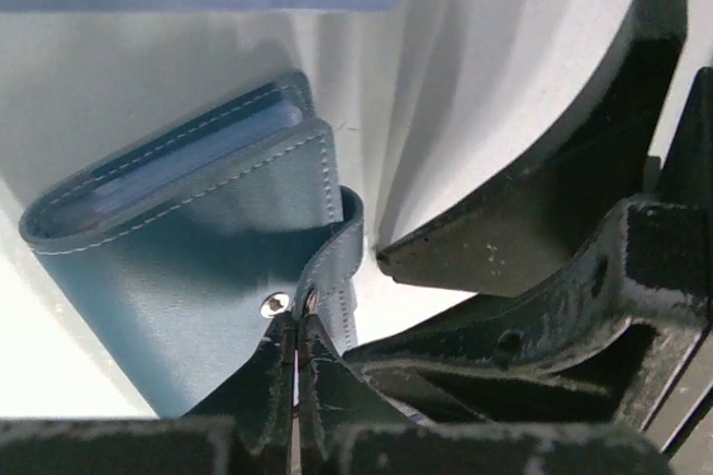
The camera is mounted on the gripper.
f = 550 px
How far in front of the end effector tip, along its axis, is the wallet near x=198, y=237?
0.7 cm

How far sideways must you move the gripper to be aligned with the wallet near x=198, y=237?
A. 2.4 cm to the right
B. 2.4 cm to the left
B

